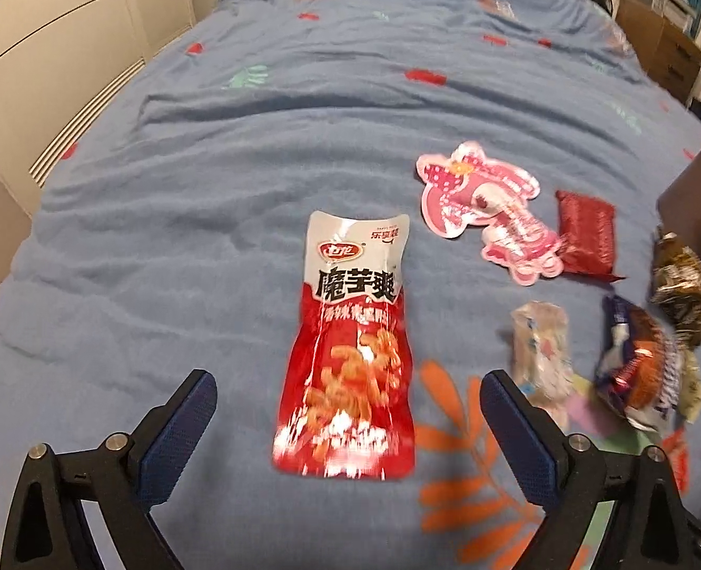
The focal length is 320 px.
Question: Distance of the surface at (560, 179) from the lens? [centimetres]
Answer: 21.4 cm.

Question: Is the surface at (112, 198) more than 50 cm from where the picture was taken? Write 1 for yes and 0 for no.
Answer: 0

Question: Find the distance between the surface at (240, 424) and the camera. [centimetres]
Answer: 13.8 cm.

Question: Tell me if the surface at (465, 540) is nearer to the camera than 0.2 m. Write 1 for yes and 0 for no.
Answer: 1

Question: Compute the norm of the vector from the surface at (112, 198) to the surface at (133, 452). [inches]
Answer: 9.8 in.

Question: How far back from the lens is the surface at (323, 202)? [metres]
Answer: 0.198 m.

